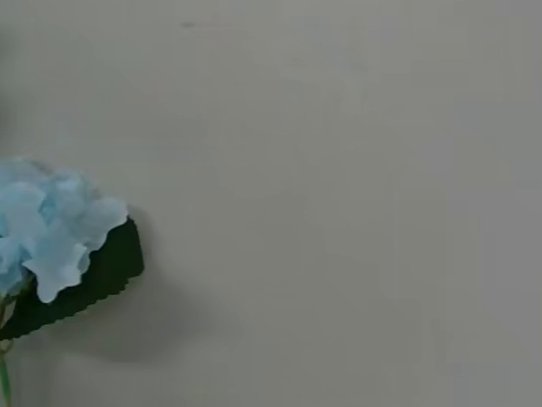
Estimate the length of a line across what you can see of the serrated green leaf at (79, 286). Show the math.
Real size ≈ 8.9 cm
Opposite edges: (8, 338), (139, 244)
Size in the image = √((139 - 8)² + (338 - 244)²) = 161 px
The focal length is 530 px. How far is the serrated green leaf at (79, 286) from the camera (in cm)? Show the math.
Depth = focal length × real size / size in the image = 530 × 8.9 / 161 = 29.3 cm
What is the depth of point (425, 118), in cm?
23.8
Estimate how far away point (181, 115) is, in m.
0.285
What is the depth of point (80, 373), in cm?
33.9
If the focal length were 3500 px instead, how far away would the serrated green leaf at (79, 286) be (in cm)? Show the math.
Depth = focal length × real size / size in the image = 3500 × 8.9 / 161 = 193.5 cm
